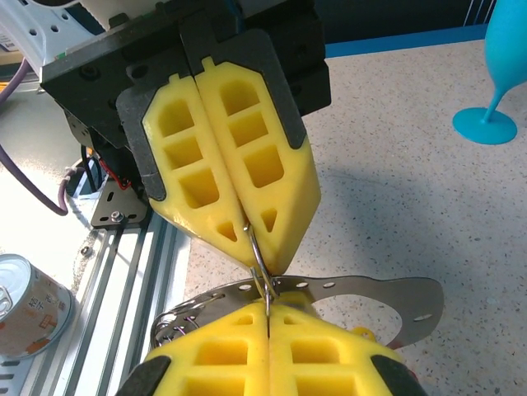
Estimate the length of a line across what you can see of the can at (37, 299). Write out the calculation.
True size ≈ 7.7 cm
Endpoints: (37, 268), (37, 352)
Apparent size = 352 - 268 = 84 px
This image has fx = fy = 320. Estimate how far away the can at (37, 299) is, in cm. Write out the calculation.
Depth = focal length * true size / apparent size = 320 * 7.7 / 84 = 29.3 cm
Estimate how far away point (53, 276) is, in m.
0.348
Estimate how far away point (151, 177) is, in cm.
9.7
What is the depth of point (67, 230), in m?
0.389
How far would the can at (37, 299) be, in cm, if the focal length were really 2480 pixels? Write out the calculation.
Depth = focal length * true size / apparent size = 2480 * 7.7 / 84 = 227.3 cm
